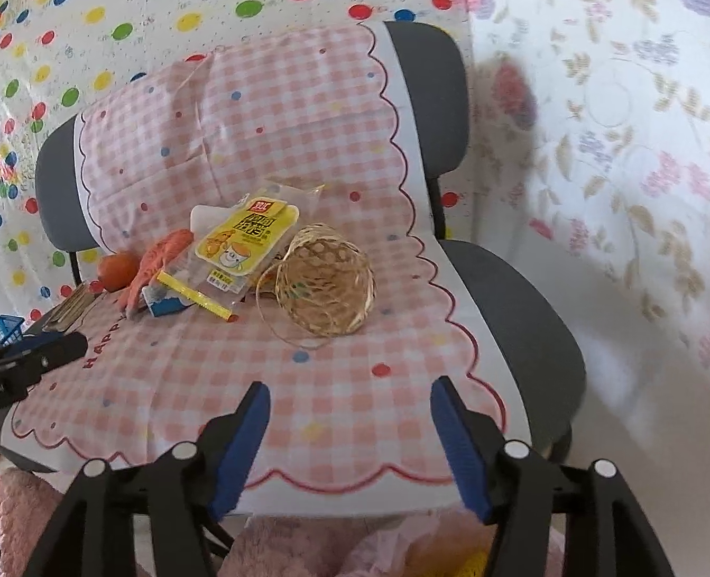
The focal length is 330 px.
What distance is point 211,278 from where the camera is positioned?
32.3 cm

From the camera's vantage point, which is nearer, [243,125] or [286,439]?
[286,439]

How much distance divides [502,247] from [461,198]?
0.163 m

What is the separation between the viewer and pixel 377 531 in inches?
11.38

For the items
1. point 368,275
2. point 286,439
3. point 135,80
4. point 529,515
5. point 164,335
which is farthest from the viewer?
point 135,80

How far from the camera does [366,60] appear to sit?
38.9 cm

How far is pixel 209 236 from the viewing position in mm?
358

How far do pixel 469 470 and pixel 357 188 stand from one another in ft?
1.427

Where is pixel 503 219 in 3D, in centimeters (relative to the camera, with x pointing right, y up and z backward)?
(33.8, 16.0, -67.9)

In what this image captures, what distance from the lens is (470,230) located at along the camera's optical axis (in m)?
0.827

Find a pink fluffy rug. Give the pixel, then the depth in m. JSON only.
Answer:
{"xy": [276, 575], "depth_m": 0.236}

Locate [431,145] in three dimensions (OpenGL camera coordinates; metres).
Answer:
(0.109, 0.205, -0.428)

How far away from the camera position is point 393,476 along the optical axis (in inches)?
7.32

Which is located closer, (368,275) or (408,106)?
(368,275)

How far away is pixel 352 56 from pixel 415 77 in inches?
3.79

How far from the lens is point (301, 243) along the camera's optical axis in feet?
0.885

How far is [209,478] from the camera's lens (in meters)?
0.064

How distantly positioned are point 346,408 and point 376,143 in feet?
1.177

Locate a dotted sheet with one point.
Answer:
[86,15]
